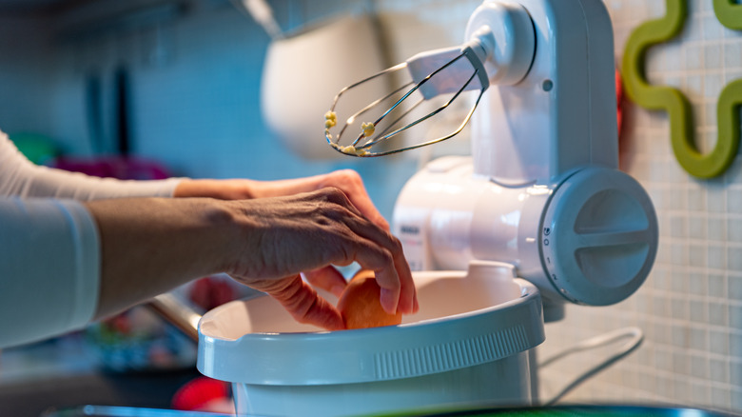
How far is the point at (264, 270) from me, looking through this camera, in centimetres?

~64.6 cm

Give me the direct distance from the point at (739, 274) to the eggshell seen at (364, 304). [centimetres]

~34.1 cm

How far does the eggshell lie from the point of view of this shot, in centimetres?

~71.6 cm

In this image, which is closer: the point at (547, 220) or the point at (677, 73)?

The point at (547, 220)

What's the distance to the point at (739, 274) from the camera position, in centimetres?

~87.2 cm

